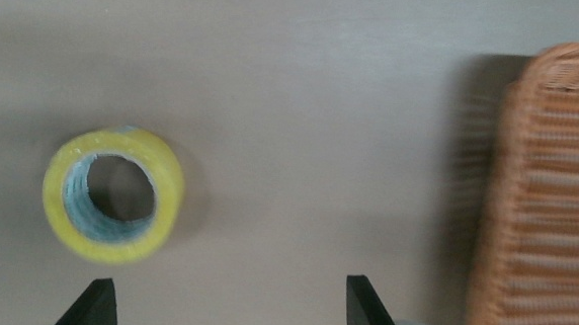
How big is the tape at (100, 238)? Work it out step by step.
Actual span ≈ 11.0 cm
Edges: (44, 210), (183, 182)
Span in pixels = √((183 - 44)² + (210 - 182)²) = 142 px
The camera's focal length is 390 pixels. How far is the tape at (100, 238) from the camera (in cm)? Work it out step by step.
Distance = focal length · actual span / span in pixels = 390 · 11.0 / 142 = 30.2 cm
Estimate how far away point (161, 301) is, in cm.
37.4
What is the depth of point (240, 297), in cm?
37.8
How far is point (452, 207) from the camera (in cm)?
37.4
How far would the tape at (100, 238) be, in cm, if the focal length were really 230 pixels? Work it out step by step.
Distance = focal length · actual span / span in pixels = 230 · 11.0 / 142 = 17.8 cm
